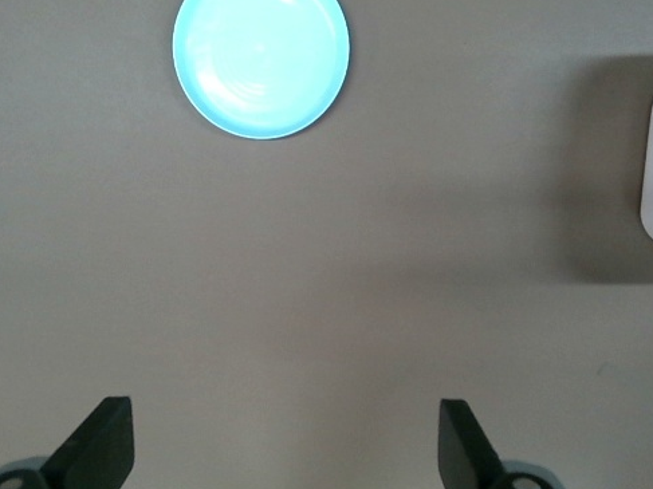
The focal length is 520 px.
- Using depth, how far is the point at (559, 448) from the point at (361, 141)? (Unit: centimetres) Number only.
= 46.0
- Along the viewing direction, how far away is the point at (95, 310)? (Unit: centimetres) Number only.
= 61.8
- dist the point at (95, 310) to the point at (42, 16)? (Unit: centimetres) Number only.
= 33.4
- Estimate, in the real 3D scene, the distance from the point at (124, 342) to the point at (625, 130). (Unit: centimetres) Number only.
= 63.1
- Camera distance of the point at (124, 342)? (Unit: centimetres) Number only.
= 62.7
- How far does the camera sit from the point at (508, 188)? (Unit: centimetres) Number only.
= 59.2
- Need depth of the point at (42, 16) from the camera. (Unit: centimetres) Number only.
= 54.7
